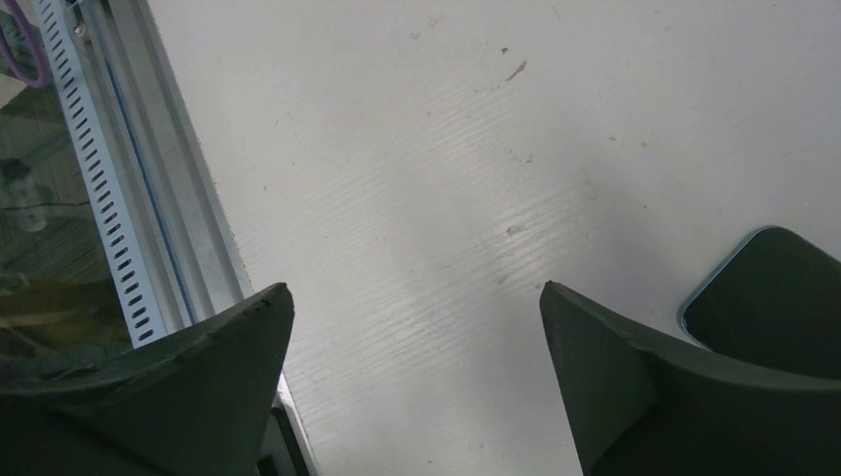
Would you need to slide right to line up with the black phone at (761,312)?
yes
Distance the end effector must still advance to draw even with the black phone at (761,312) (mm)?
roughly 29 millimetres
